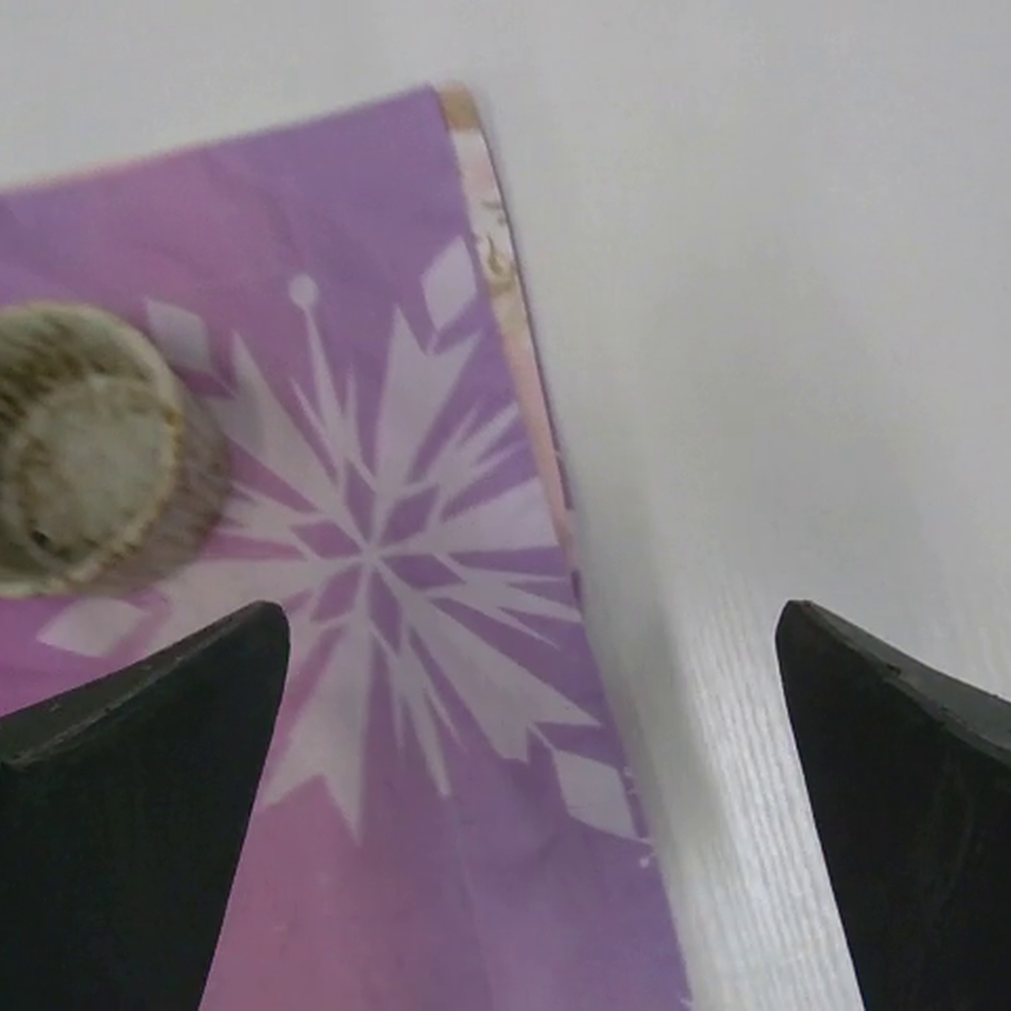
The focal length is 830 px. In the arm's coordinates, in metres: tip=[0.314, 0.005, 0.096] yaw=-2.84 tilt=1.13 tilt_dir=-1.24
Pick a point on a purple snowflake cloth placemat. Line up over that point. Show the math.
Purple snowflake cloth placemat: at (447, 854)
Going straight down, the gripper lands at: (550, 656)
Offset right in the image ≈ -0.026 m
Offset up in the image ≈ -0.049 m
Image right, in the arm's axes = (cos(yaw), sin(yaw)) = (cos(-2.84), sin(-2.84)) = (-0.955, -0.297)
Image up, in the arm's axes = (-sin(yaw), cos(yaw)) = (0.297, -0.955)
Move = offset right · image right + offset up · image up = -0.026 · (-0.955, -0.297) + (-0.049) · (0.297, -0.955) = (0.010, 0.055) m
Target = tip + move = (0.314, 0.005) + (0.010, 0.055) = (0.324, 0.060) m
Length of the move = √(0.010² + 0.055²) = 0.056 m
Already lined up (within 0.02 m)? 0.056 ≥ 0.02, so no
